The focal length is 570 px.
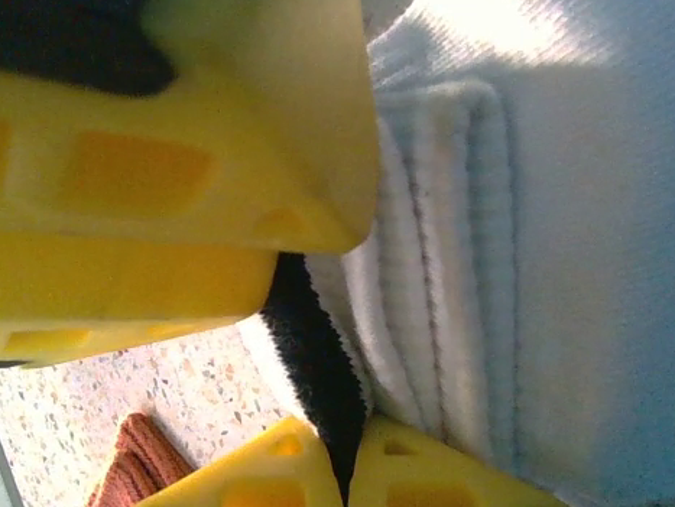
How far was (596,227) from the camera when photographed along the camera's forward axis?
7.8cm

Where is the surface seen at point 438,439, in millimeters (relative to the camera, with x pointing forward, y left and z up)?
(86, -15, -28)

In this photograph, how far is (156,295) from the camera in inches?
2.73

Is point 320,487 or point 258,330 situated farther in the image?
point 258,330

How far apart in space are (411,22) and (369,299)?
0.146 ft

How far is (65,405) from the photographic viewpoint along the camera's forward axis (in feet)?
0.609

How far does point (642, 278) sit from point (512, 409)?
0.026 metres

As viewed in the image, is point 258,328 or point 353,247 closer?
point 353,247

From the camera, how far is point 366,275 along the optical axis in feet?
0.263

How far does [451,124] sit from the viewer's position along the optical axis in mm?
79

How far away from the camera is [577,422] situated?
8.2 centimetres

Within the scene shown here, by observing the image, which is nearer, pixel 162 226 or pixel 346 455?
pixel 162 226

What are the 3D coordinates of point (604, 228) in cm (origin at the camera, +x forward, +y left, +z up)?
(7.8, -3.7, 0.3)

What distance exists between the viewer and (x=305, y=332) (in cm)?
8.4

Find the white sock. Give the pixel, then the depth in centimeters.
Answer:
[597,178], 7.7 centimeters

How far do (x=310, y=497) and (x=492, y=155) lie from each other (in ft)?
0.169

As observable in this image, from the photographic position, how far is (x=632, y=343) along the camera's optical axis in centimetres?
7.8

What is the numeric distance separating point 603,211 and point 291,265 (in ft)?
0.146
